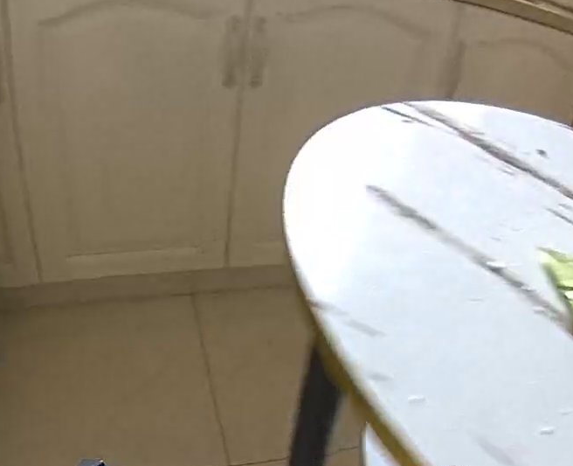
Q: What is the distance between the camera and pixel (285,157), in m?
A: 1.114 m
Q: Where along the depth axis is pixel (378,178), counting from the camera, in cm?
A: 36.9 cm
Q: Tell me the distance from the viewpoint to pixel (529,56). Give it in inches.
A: 43.8 in
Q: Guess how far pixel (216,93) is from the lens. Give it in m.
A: 0.999 m
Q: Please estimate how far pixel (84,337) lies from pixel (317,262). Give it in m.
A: 0.952 m
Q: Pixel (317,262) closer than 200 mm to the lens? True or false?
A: False
